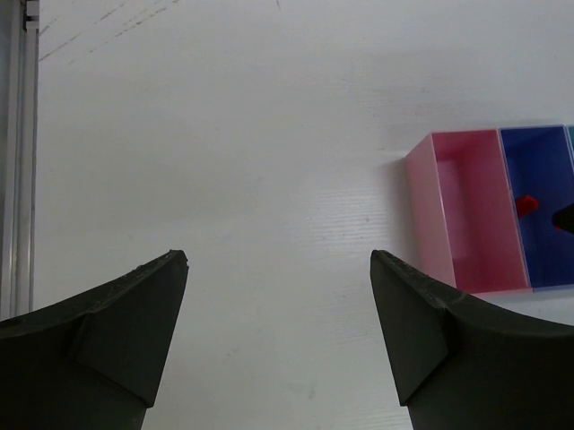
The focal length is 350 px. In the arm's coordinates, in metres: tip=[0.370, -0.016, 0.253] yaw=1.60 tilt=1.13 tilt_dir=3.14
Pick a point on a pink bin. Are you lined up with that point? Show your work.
Pink bin: pixel (463, 205)
Where the gripper would land if lowered straight down: (270, 286)
Error right in the picture: about 0.226 m
Error up in the picture: about 0.091 m
Picture right, in the arm's axes = (cos(yaw), sin(yaw)) = (cos(1.60), sin(1.60)) = (-0.029, 1.000)
Picture up, in the arm's axes = (-sin(yaw), cos(yaw)) = (-1.000, -0.029)
Move = error right * picture right + error up * picture up = 0.226 * (-0.029, 1.000) + 0.091 * (-1.000, -0.029) = (-0.098, 0.223) m
New position = tip + move = (0.370, -0.016) + (-0.098, 0.223) = (0.272, 0.207) m
Distance to move = sqrt((-0.098)^2 + 0.223^2) = 0.244 m
Lined up (within 0.02 m)? 0.244 >= 0.02, so no
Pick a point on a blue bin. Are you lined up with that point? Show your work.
Blue bin: pixel (536, 151)
Where the gripper would land if lowered straight down: (270, 286)
Error right in the picture: about 0.302 m
Error up in the picture: about 0.146 m
Picture right, in the arm's axes = (cos(yaw), sin(yaw)) = (cos(1.60), sin(1.60)) = (-0.029, 1.000)
Picture up, in the arm's axes = (-sin(yaw), cos(yaw)) = (-1.000, -0.029)
Move = error right * picture right + error up * picture up = 0.302 * (-0.029, 1.000) + 0.146 * (-1.000, -0.029) = (-0.155, 0.298) m
New position = tip + move = (0.370, -0.016) + (-0.155, 0.298) = (0.215, 0.282) m
Distance to move = sqrt((-0.155)^2 + 0.298^2) = 0.336 m
Lined up (within 0.02 m)? 0.336 >= 0.02, so no
